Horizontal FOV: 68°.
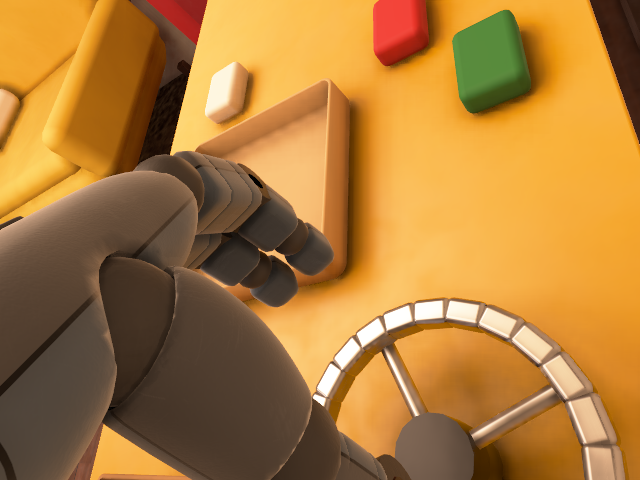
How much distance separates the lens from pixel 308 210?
1.167 ft

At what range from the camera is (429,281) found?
27.3 centimetres

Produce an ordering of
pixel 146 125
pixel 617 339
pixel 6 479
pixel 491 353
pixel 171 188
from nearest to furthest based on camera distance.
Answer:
pixel 6 479, pixel 171 188, pixel 617 339, pixel 491 353, pixel 146 125

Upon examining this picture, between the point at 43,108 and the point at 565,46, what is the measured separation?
2622 millimetres

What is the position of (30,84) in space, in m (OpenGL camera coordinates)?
(-1.604, 0.861, -2.624)

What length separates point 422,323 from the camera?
21.3cm

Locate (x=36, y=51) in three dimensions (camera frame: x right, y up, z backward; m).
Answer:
(-1.448, 0.963, -2.420)

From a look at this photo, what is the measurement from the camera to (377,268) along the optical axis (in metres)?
0.299

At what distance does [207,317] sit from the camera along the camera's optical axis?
0.238 feet

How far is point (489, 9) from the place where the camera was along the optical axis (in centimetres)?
33.3

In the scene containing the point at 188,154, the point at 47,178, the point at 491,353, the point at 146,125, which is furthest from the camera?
the point at 146,125

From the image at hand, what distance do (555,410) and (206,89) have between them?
0.488 meters

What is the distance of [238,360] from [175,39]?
2917 mm

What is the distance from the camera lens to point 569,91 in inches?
10.59

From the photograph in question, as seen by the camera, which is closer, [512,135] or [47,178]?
[512,135]

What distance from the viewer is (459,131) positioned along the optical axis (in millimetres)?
305

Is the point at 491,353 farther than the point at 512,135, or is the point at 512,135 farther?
the point at 512,135

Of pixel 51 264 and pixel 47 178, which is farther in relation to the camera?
pixel 47 178

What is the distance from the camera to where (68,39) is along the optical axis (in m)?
2.345

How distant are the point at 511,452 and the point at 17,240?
0.217 metres

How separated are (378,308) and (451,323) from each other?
8.4cm

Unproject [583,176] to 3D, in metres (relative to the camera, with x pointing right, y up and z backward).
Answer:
(0.136, 0.033, -0.244)

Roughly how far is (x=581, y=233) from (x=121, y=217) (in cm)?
22.3
